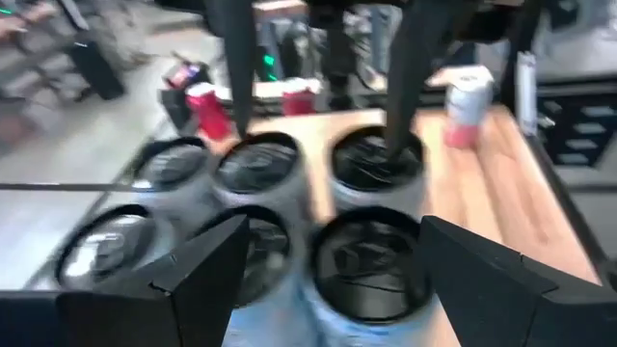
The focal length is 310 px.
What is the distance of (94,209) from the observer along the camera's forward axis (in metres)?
2.020

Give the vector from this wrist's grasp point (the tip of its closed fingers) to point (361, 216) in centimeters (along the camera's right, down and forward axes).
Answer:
(1.3, -0.1, 3.0)

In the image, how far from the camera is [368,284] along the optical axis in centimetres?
11.7

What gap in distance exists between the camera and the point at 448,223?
0.096 metres

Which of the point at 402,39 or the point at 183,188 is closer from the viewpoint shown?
the point at 402,39

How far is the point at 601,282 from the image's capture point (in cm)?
38.1

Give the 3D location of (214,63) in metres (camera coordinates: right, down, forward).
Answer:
(-1.083, -1.276, 3.509)

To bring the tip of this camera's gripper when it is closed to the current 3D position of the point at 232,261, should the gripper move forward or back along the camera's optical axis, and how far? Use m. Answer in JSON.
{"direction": "back", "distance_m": 0.021}

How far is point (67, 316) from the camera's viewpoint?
0.036 m

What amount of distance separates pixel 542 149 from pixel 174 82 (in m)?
2.262

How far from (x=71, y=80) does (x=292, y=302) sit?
175.62 inches

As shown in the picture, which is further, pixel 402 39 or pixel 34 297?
pixel 402 39

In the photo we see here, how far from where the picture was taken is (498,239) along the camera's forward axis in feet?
1.467

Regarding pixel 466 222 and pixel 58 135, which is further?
pixel 58 135

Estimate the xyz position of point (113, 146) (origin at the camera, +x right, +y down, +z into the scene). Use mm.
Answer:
(-1654, -253, 2597)

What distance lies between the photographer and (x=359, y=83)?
75.6cm

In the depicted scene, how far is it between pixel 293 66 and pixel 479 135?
1876 mm

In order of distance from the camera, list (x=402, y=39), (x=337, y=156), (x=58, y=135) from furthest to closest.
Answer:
(x=58, y=135), (x=337, y=156), (x=402, y=39)

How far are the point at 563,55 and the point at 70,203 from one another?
146.70 inches

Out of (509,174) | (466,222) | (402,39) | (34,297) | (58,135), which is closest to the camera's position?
(34,297)

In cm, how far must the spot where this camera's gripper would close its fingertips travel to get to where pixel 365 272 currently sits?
2.4

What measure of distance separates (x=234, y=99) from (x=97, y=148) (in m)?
3.052

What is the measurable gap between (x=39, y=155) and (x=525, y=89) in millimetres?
3438

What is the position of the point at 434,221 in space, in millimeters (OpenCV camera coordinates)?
(39, 14, 99)

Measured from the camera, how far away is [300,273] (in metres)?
0.135

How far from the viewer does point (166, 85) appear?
2.241m

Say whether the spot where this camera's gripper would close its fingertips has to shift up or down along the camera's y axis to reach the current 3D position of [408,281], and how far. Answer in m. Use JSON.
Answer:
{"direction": "down", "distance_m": 0.020}
